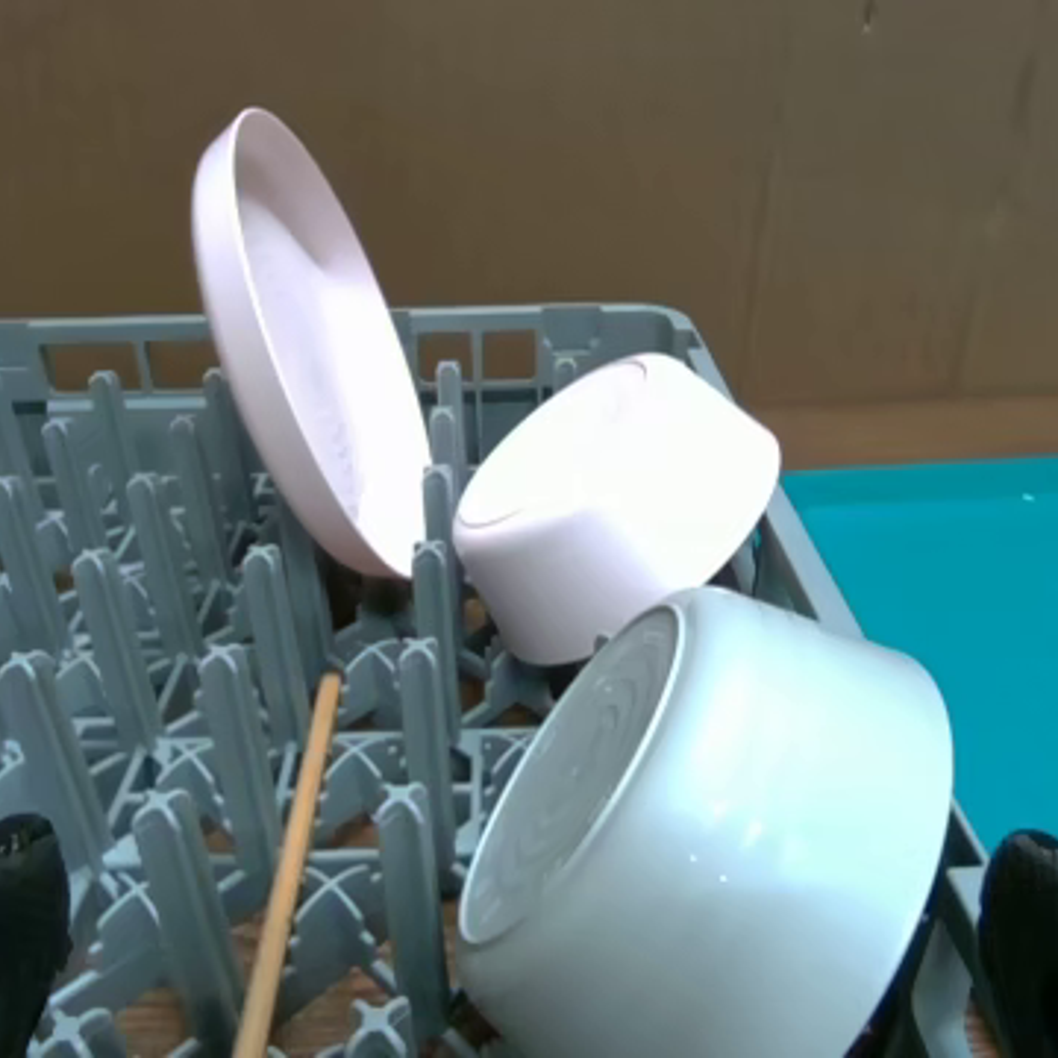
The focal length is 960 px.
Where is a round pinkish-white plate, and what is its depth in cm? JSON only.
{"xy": [312, 362], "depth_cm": 39.7}
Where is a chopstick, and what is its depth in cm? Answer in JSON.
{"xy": [263, 988], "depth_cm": 23.9}
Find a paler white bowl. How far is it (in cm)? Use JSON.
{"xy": [706, 862], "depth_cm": 15.1}
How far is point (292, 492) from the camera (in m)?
0.302
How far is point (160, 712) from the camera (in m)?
0.340
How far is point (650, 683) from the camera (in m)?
0.181
